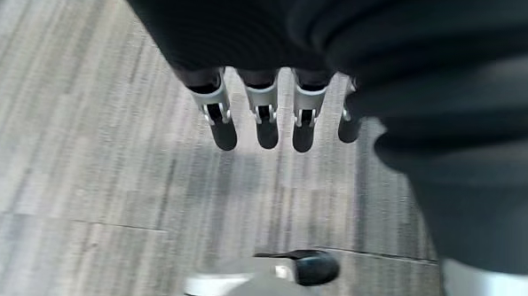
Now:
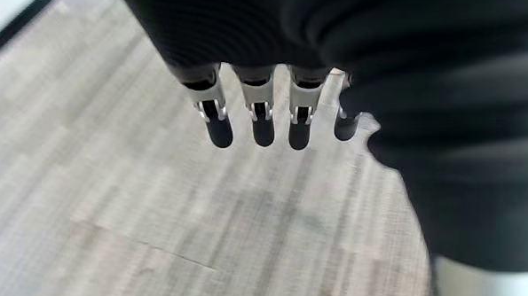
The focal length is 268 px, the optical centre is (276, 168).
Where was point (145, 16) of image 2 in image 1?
on the gripper
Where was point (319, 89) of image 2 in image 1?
on the gripper
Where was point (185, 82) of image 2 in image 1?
on the gripper
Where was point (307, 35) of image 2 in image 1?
on the gripper
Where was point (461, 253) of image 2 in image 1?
on the gripper
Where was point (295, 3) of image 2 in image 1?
on the gripper
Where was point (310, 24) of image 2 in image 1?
on the gripper
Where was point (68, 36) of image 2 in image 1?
out of view
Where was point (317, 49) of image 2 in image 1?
on the gripper
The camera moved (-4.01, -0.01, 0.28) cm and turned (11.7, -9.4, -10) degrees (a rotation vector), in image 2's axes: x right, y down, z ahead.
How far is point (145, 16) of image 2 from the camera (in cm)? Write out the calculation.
Match in image 1: it moves with the camera, so can't triangulate
Estimated depth ≈ 7.6 cm
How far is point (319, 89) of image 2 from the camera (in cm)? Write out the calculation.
Match in image 1: it moves with the camera, so can't triangulate
Estimated depth ≈ 14.1 cm
